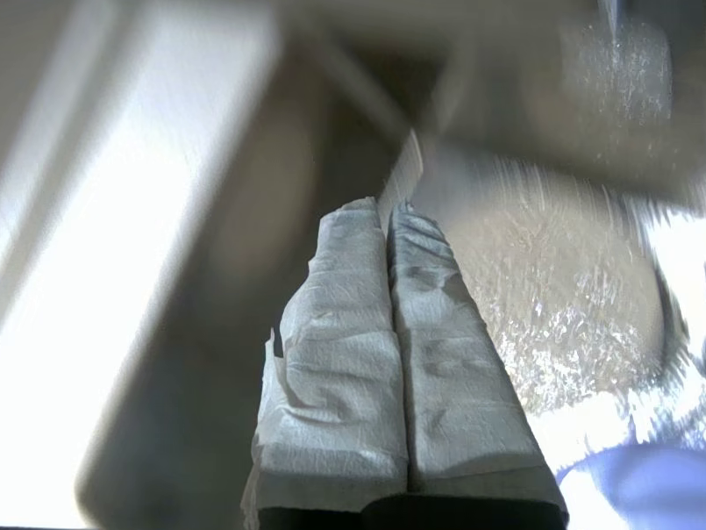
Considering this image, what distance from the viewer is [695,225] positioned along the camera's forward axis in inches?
17.22

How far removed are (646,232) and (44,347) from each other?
0.490 meters

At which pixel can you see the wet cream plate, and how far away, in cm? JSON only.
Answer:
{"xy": [570, 289], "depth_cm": 46.6}

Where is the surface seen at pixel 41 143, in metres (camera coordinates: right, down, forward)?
(-0.260, -0.101, 0.457)

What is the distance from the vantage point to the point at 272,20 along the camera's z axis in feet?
1.297

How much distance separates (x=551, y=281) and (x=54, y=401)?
1.350ft

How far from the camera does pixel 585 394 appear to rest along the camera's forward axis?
44.8 centimetres

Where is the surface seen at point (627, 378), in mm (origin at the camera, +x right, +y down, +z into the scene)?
(206, 86, 437)

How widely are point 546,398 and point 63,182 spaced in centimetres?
43.8

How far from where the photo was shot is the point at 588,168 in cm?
46.2

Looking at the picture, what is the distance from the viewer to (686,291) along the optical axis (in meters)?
0.437

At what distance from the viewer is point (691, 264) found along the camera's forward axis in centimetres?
43.7

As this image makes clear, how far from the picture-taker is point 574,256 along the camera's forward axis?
0.469 meters

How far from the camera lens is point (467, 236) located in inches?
20.30

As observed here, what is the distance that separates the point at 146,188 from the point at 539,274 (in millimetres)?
327
